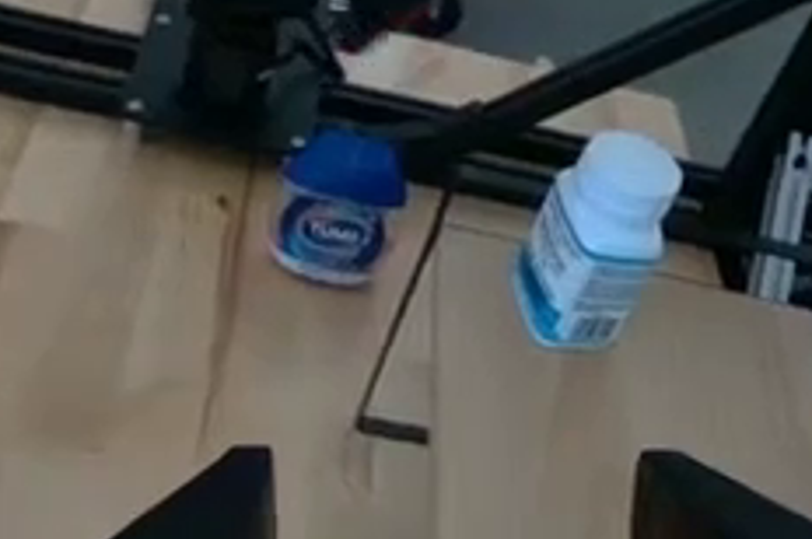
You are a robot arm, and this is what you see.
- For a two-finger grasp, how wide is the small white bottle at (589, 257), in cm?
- Close to 5.1 cm.
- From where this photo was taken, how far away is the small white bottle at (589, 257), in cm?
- That's 44.8 cm.
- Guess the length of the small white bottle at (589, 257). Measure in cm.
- Approximately 9.4 cm.
